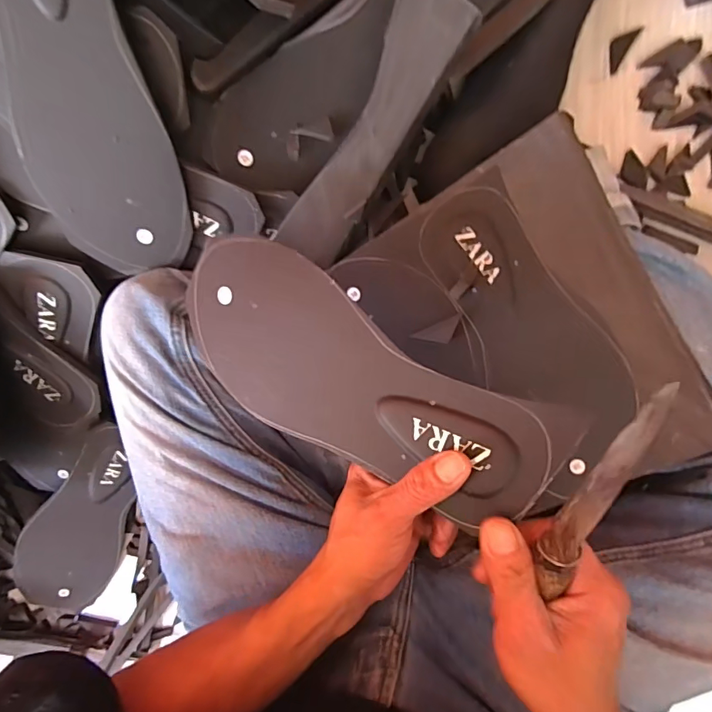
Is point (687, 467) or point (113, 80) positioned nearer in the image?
point (113, 80)

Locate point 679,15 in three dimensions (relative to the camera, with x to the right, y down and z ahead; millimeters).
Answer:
(274, -285, 460)

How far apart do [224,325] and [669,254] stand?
0.340m

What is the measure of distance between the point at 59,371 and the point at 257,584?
0.257 metres

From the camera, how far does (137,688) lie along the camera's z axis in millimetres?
271

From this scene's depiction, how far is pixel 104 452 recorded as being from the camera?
1.446 feet

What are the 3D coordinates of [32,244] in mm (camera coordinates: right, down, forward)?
(-264, -87, 372)

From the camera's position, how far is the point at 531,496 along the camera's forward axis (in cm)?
24.0

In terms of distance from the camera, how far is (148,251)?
14.59 inches

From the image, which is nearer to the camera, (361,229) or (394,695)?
(394,695)

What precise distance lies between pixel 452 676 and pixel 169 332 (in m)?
0.344

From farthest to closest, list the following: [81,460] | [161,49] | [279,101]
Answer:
[81,460], [279,101], [161,49]

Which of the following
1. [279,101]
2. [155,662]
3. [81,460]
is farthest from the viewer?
[81,460]

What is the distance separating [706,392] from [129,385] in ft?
1.392

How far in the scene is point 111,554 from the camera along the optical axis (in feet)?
1.575

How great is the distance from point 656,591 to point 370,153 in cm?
38.1

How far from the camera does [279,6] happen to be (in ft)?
1.047

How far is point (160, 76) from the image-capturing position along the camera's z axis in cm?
33.7

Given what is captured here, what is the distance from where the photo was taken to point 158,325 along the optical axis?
0.342m

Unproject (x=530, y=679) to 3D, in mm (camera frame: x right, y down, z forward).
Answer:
(88, 165, 222)

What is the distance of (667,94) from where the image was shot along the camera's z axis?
44.8cm

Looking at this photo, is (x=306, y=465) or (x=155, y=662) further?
(x=306, y=465)

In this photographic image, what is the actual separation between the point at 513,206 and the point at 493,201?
1.5 centimetres
